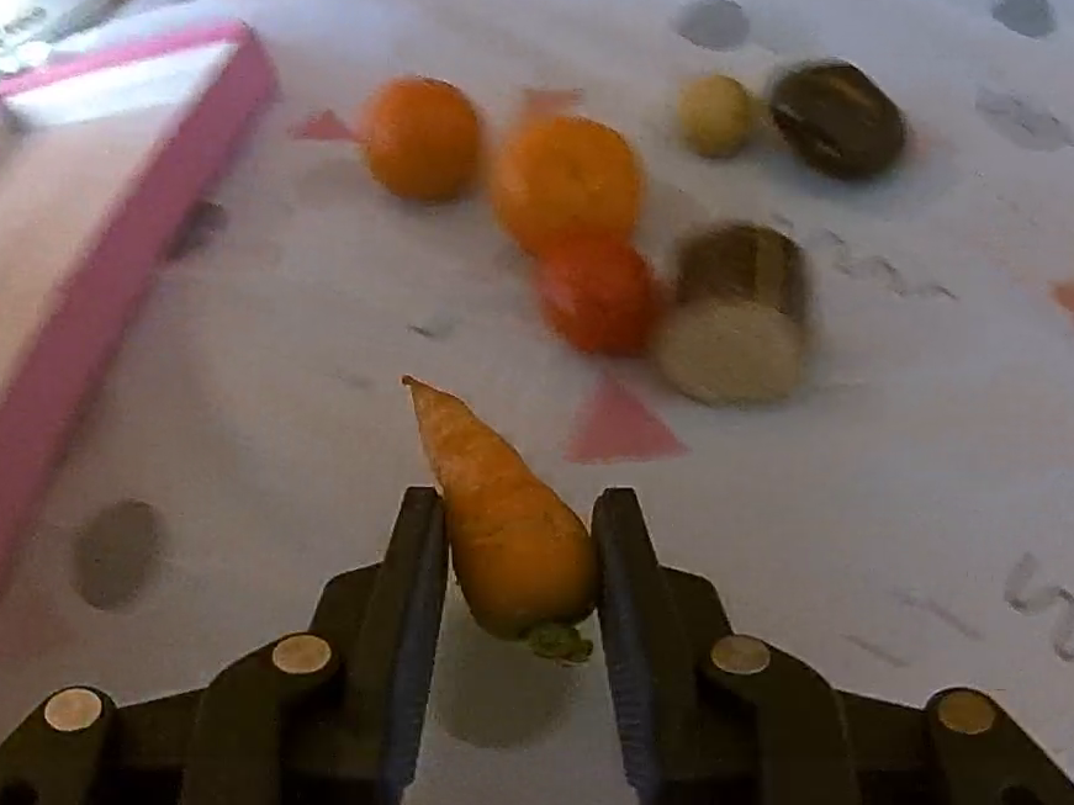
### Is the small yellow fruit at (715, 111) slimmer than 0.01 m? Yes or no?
no

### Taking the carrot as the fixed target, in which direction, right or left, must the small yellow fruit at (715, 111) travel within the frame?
left

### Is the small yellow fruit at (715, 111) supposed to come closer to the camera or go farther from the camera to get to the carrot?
closer

